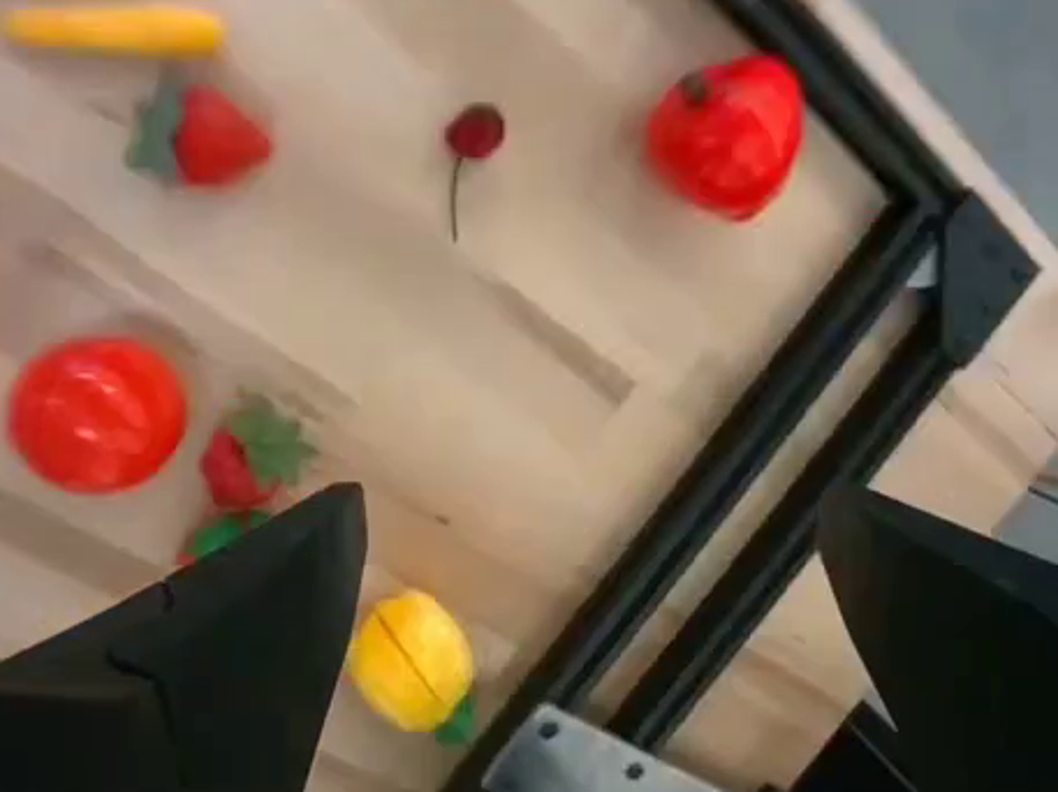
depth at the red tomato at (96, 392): 10 inches
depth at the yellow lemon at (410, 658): 12 inches
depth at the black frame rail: 13 inches
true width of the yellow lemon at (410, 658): 2 inches
